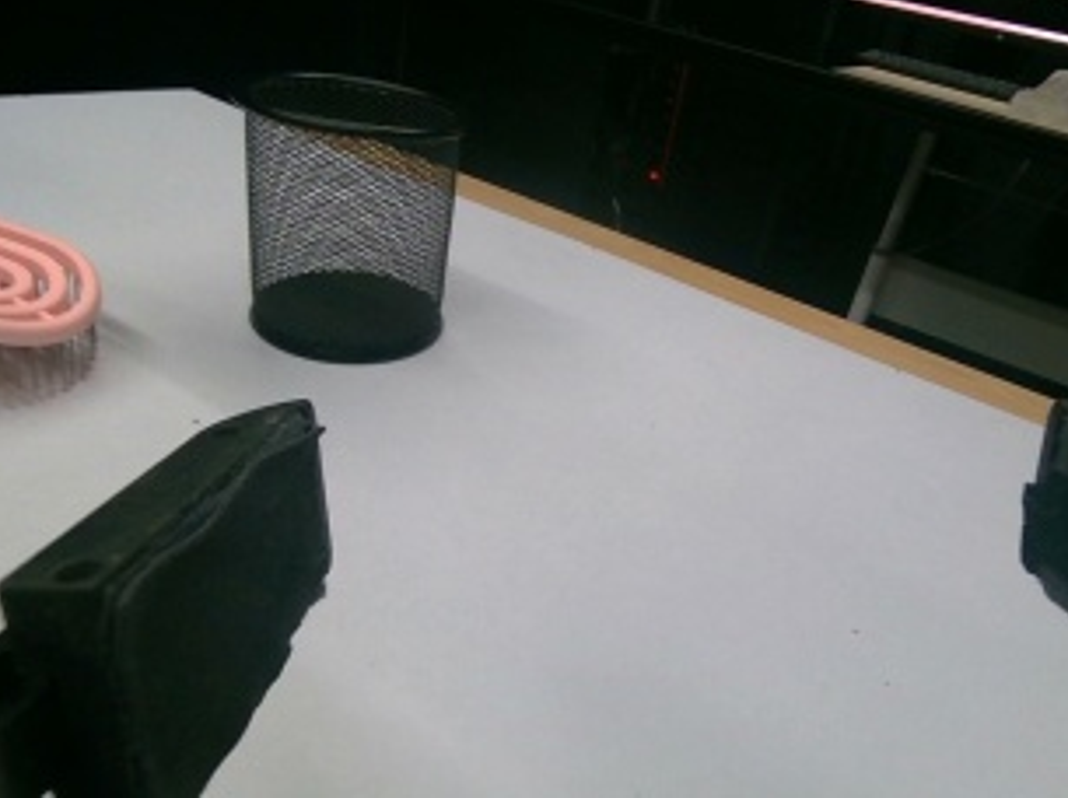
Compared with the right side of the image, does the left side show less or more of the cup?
more
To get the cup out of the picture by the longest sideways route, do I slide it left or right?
right
